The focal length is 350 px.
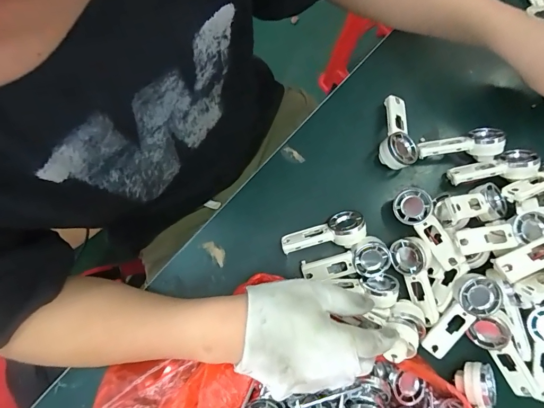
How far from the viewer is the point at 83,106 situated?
0.28 meters

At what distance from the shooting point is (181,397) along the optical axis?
0.31m

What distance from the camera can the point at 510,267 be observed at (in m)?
0.33

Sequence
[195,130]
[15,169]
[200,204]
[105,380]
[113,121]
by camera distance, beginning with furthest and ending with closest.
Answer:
[200,204], [195,130], [105,380], [113,121], [15,169]

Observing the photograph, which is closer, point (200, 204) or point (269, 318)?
point (269, 318)

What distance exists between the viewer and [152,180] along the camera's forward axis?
1.440 feet

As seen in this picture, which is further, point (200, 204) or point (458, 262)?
point (200, 204)

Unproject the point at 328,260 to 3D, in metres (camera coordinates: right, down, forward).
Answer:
(0.061, 0.061, 0.375)

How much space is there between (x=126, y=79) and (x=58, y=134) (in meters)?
0.07

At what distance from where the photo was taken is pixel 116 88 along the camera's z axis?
0.985 ft

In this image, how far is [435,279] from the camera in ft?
1.22

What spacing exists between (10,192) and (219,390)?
0.24 metres

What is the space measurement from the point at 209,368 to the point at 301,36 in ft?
4.27

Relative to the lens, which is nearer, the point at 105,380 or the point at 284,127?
the point at 105,380

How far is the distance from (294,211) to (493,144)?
0.770 feet

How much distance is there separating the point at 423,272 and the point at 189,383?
25.7 cm

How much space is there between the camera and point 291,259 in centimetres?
39.5

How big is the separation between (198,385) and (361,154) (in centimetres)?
31.3

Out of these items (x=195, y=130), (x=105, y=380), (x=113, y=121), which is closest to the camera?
(x=113, y=121)

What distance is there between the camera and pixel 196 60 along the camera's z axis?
14.36 inches

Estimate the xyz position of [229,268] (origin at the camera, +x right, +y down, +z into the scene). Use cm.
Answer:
(-4.9, 7.4, 39.5)

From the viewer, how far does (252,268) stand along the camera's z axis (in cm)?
39.4

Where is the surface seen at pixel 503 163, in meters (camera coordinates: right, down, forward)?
(0.258, -0.045, 0.388)
